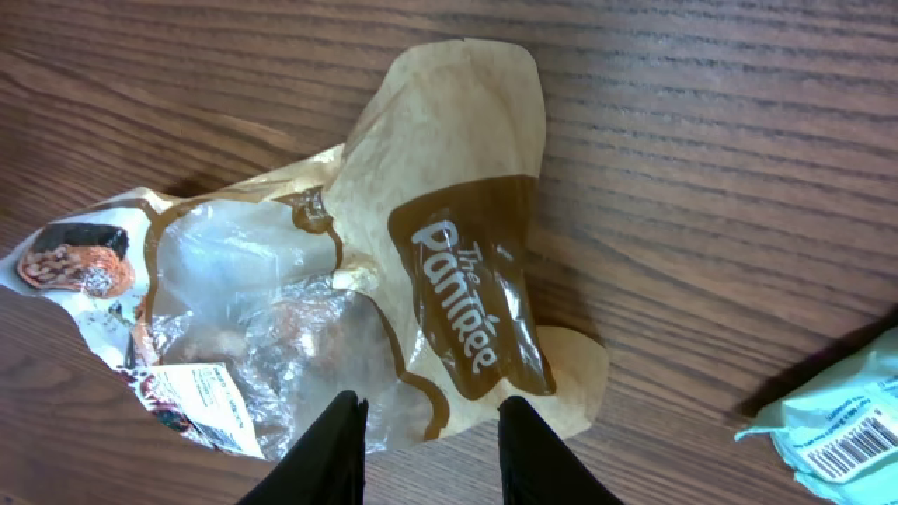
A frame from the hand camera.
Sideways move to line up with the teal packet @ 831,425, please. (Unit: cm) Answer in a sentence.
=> The side offset from the fingertips to the teal packet @ 831,425 works out to 12.8 cm right.
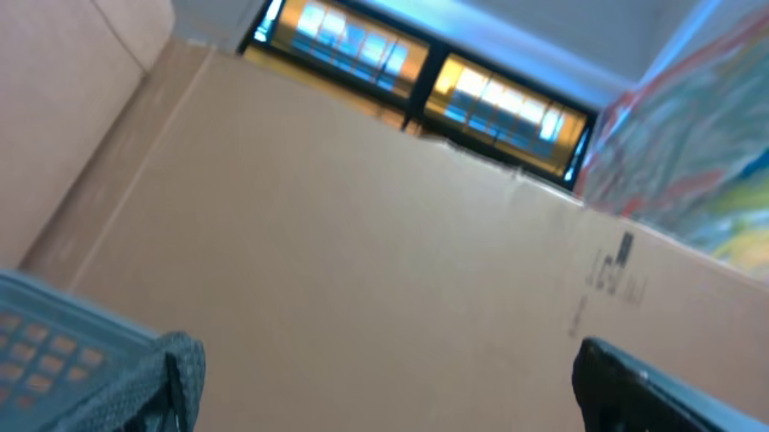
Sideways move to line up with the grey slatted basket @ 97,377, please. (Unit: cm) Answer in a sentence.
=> The side offset from the fingertips to the grey slatted basket @ 97,377 works out to 5.0 cm left.
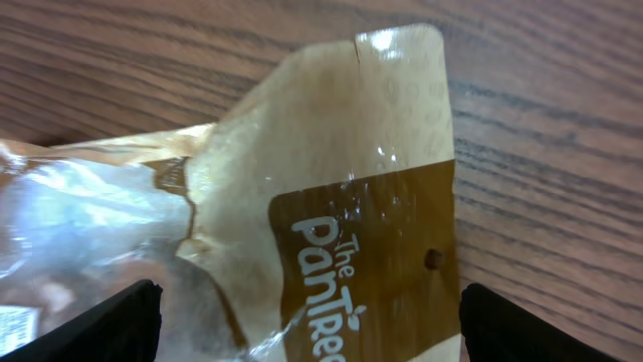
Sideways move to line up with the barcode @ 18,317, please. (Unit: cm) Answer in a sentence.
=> The side offset from the fingertips to the barcode @ 18,317 works out to 12.7 cm left.
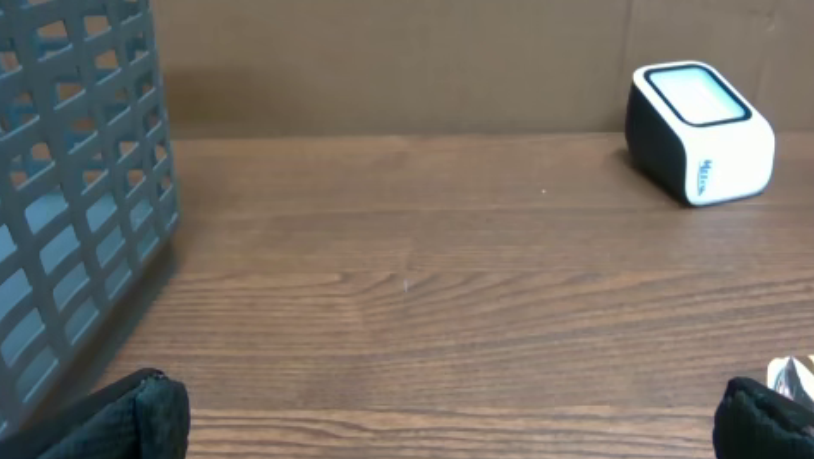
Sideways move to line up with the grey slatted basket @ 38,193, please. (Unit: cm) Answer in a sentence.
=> The side offset from the fingertips to the grey slatted basket @ 38,193 works out to 18.6 cm left.
